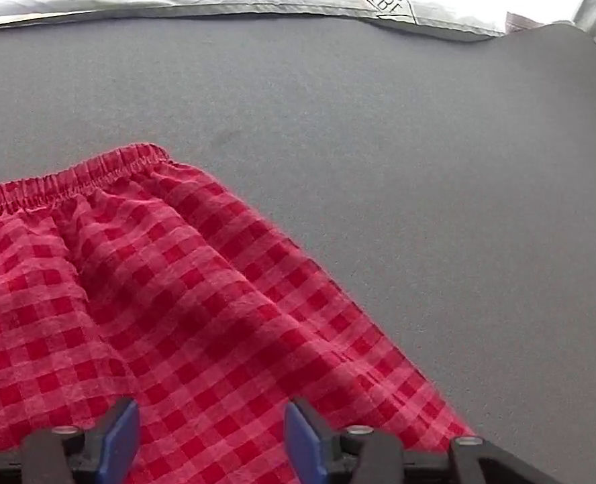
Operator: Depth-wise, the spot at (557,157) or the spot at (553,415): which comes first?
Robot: the spot at (553,415)
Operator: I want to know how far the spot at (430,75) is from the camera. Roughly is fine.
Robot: 19 in
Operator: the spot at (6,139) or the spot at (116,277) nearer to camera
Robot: the spot at (116,277)
